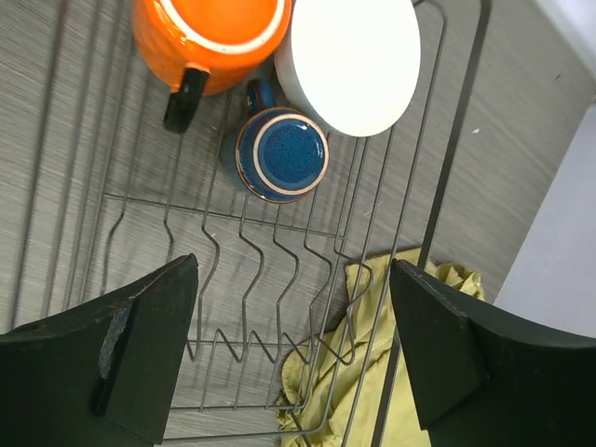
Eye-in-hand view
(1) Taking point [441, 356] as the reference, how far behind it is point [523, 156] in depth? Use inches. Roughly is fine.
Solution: Looks like 14 inches.
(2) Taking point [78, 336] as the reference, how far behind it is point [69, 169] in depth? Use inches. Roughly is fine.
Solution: Looks like 8 inches.
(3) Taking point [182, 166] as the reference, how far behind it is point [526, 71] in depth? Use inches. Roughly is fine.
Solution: Looks like 5 inches.
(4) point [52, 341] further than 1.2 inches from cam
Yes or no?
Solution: yes
